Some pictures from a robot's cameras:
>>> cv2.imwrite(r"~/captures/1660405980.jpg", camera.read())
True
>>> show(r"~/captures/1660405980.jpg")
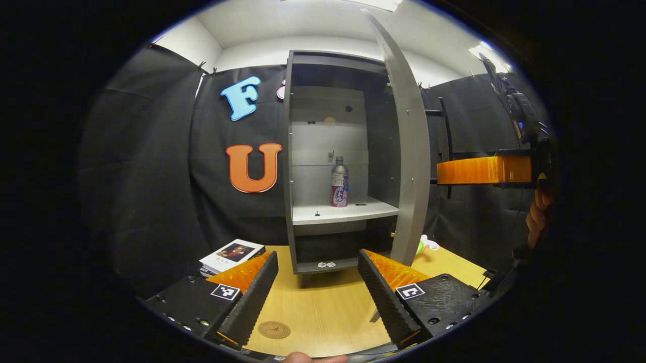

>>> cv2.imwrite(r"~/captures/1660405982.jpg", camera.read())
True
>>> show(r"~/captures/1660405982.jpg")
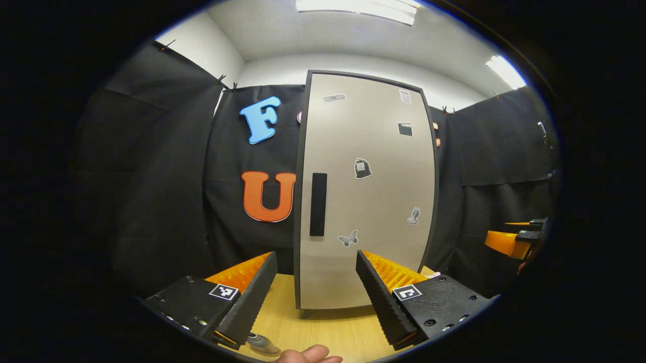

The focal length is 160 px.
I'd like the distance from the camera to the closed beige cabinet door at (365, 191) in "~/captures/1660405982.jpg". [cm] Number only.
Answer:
34.4
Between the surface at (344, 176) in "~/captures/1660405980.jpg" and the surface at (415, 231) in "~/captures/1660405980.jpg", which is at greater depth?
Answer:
surface at (344, 176) in "~/captures/1660405980.jpg"
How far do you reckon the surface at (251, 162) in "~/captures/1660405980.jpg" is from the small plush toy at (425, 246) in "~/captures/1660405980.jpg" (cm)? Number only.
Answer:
98.4
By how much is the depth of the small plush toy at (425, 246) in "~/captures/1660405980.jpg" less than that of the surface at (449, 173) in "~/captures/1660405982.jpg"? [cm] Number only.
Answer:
25.9
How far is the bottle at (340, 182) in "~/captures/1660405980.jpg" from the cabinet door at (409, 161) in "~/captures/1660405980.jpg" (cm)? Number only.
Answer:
24.6
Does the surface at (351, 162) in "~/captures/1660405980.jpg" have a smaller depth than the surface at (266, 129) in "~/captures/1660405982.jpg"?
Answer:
Yes.
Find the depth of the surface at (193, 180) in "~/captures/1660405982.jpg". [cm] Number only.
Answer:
66.6
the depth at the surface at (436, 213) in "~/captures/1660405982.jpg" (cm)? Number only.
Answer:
33.7
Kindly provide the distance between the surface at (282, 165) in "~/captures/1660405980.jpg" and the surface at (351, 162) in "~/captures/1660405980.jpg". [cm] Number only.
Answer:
36.1
